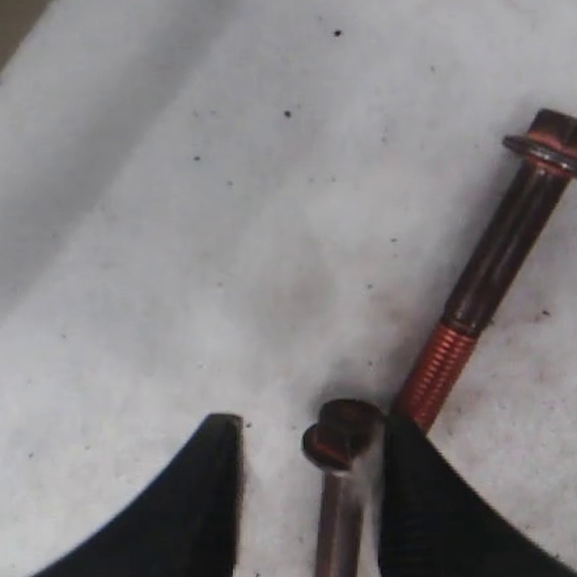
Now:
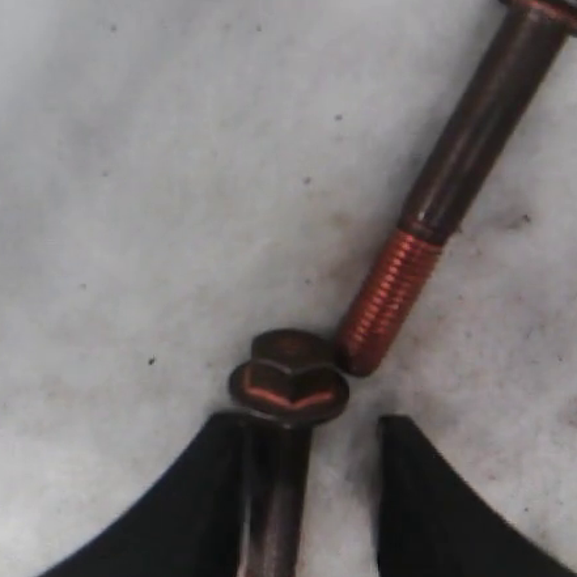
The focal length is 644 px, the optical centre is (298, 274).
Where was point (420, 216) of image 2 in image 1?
[458, 315]
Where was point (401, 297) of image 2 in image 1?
[445, 378]
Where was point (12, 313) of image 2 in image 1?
[147, 387]
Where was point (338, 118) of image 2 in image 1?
[393, 240]
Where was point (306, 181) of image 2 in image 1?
[369, 286]
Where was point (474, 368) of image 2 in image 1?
[508, 433]
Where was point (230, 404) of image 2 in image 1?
[303, 458]
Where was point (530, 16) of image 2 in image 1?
[537, 171]
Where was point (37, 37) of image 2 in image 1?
[175, 190]
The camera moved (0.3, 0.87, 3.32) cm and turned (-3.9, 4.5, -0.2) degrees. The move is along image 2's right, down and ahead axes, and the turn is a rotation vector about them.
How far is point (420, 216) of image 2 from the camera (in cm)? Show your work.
Same point in image 1: (458, 315)
Lens distortion: small
With the camera's turn undone = (458, 315) rotated by (3.9, -4.5, 0.2) degrees = (405, 271)
Shift in y = 271 - 216 = 55 px
Pixels from centre = 271 - 274 = -3 px
Depth = (focal length * move down - pixels from centre * move ahead) / shift = (644 * 0.87 - (-3) * 3.32) / 55 = (560.28 - (-9.96)) / 55 = 570.24 / 55 = 10.4 cm
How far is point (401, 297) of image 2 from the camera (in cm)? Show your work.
Same point in image 1: (445, 378)
Lens distortion: small
With the camera's turn undone = (445, 378) rotated by (3.9, -4.5, 0.2) degrees = (391, 333)
Shift in y = 333 - 297 = 36 px
Pixels from centre = 333 - 274 = 59 px
Depth = (focal length * move down - pixels from centre * move ahead) / shift = (644 * 0.87 - 59 * 3.32) / 36 = (560.28 - 195.88) / 36 = 364.4 / 36 = 10.1 cm
